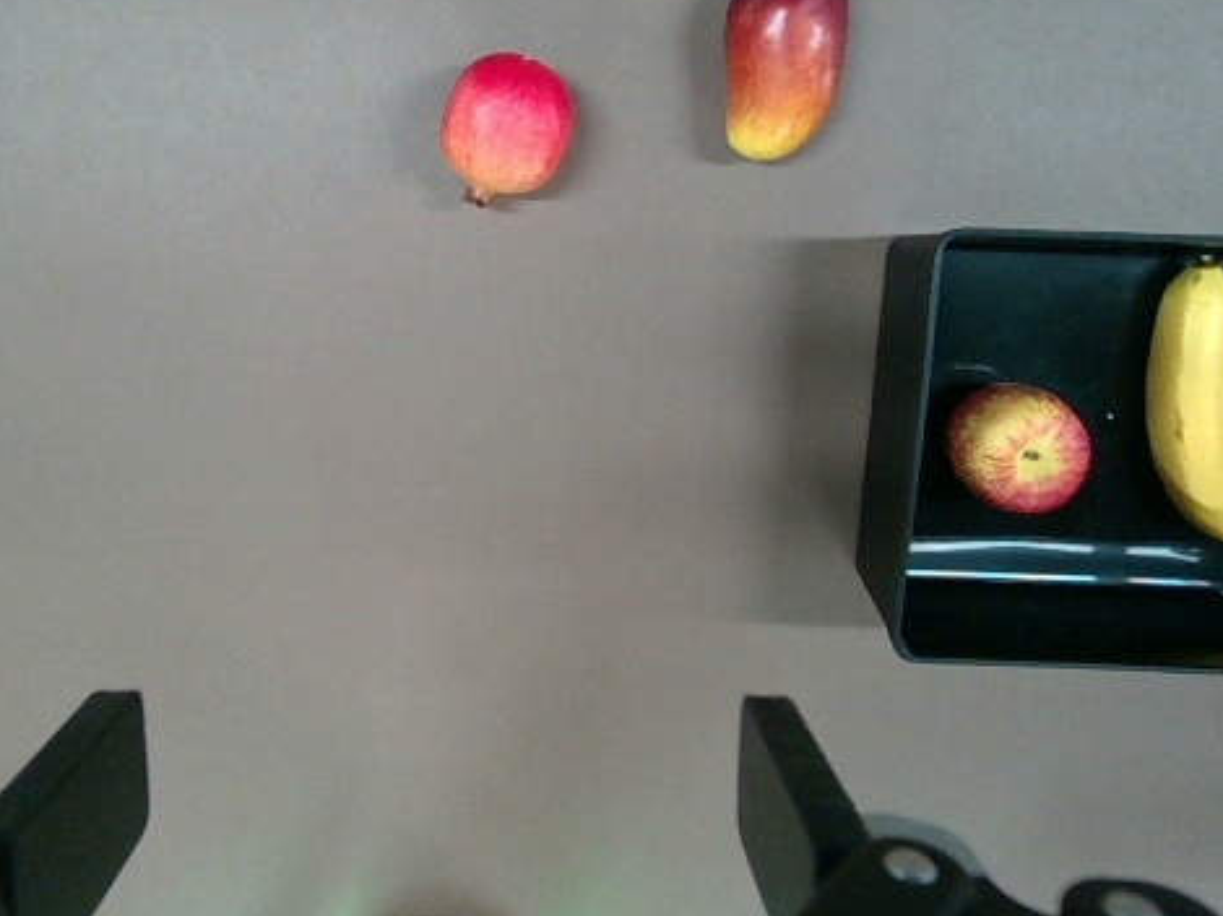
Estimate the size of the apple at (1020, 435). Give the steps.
True span ≈ 7.6 cm
Opposite edges: (1020, 383), (1020, 513)
Span in pixels = 513 - 383 = 130 px
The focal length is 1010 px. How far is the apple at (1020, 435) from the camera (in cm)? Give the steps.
Distance = focal length · true span / span in pixels = 1010 · 7.6 / 130 = 59.0 cm
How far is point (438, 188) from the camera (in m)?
0.623
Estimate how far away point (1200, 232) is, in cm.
61.2
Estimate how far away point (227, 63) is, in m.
0.614
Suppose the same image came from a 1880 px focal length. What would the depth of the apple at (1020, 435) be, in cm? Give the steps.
Distance = focal length · true span / span in pixels = 1880 · 7.6 / 130 = 109.9 cm
